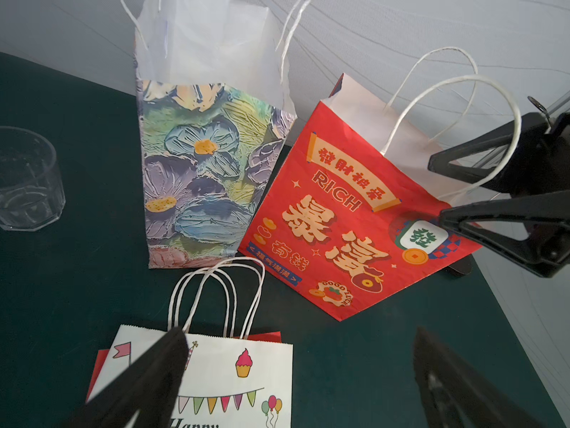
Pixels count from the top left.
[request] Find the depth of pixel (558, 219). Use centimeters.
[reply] Estimated at 13.0 cm.
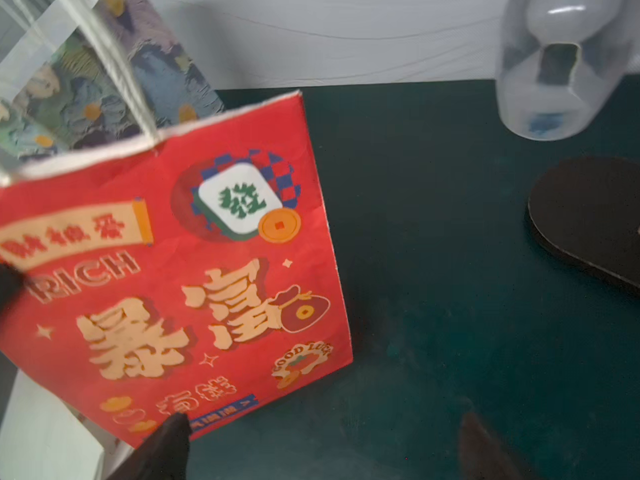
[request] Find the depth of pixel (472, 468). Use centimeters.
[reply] Estimated at 8.0 cm.
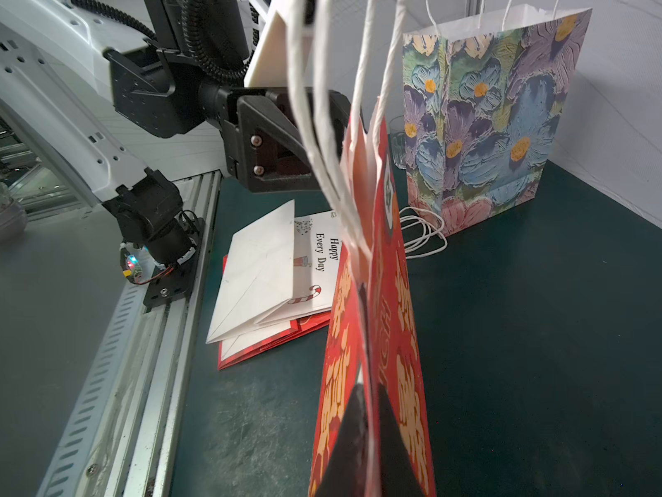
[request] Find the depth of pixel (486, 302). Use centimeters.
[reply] Estimated at 36.7 cm.
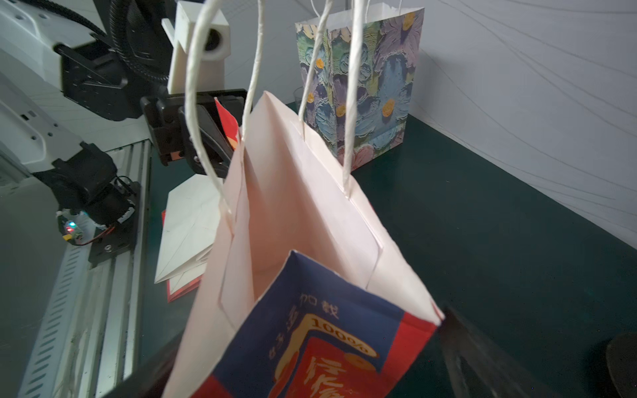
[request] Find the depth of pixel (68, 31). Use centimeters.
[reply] Estimated at 24.3 cm.
